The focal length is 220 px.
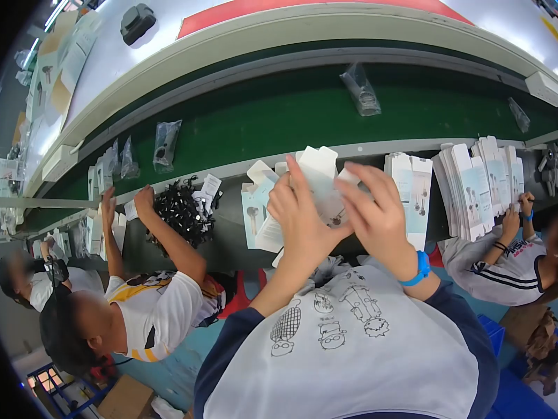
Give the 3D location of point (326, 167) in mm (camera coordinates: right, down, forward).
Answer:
(62, -55, 274)

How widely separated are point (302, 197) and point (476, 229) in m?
0.539

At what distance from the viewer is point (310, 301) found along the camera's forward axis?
0.285 metres

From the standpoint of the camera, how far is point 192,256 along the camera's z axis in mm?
541

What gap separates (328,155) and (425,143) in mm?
522

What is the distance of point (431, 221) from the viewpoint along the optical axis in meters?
0.590

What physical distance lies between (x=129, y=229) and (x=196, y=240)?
0.406 m

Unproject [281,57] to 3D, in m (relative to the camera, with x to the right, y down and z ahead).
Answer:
(-0.006, -0.525, 0.607)

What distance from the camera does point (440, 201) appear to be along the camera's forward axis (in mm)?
550

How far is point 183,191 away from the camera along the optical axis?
675mm

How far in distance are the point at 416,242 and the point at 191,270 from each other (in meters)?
0.606

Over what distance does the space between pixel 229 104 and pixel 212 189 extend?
29.9cm

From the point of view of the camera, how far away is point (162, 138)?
67.8 centimetres

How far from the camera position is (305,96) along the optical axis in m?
0.633

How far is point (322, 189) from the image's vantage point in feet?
0.987

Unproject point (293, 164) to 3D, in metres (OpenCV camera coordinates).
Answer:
(0.018, -0.058, 0.273)

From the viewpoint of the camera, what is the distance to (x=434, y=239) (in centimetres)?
60.1
